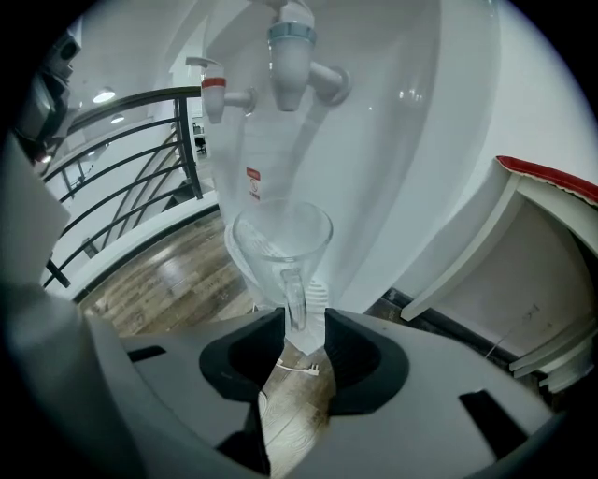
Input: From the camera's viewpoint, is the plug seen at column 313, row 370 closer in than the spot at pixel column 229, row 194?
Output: No.
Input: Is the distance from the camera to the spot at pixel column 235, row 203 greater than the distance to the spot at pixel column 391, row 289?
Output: No.
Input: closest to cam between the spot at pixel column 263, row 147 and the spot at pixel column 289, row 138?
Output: The spot at pixel column 289, row 138.
